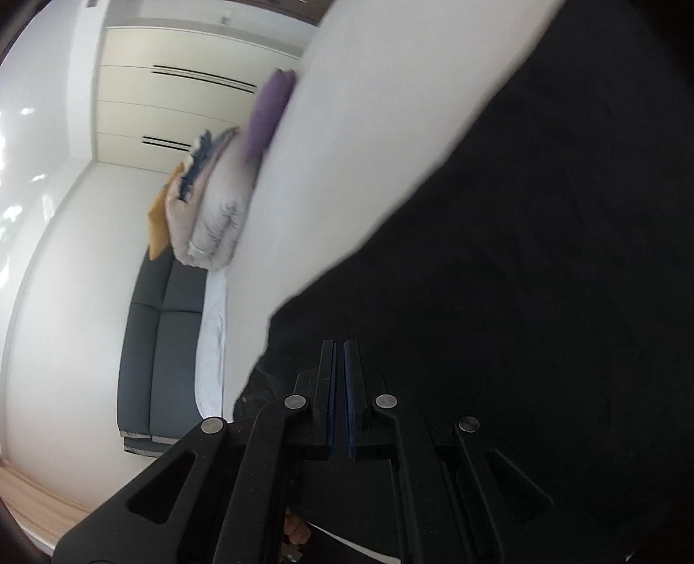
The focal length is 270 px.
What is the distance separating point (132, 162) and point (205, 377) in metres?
2.430

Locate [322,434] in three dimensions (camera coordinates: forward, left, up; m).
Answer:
(0.071, 0.007, -0.045)

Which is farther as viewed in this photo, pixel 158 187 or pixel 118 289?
pixel 158 187

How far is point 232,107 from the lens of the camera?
5.974 ft

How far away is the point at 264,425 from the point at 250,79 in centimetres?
244.9

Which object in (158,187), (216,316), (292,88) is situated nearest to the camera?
(292,88)

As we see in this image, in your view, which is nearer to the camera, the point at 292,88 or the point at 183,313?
the point at 292,88

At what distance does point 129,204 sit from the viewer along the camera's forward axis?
1822mm

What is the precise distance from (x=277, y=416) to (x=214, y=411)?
1246 millimetres

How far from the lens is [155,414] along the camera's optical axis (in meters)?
1.158

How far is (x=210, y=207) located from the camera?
2.932 feet

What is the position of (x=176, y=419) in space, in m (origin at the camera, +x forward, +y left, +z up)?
(1.202, 1.017, -0.820)

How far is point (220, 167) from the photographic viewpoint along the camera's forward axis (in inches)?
38.51

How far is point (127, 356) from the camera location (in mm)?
1246

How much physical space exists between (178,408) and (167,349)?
393 mm

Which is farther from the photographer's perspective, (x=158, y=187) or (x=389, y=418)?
(x=158, y=187)

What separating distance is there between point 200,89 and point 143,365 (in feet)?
7.211

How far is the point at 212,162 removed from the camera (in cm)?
99.1

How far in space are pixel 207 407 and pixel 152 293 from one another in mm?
1011

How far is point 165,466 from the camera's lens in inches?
1.82

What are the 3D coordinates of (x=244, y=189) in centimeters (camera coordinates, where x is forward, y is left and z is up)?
(95.8, 40.3, 36.5)

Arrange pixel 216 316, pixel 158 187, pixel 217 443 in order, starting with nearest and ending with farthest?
pixel 217 443, pixel 216 316, pixel 158 187

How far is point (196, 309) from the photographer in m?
1.632
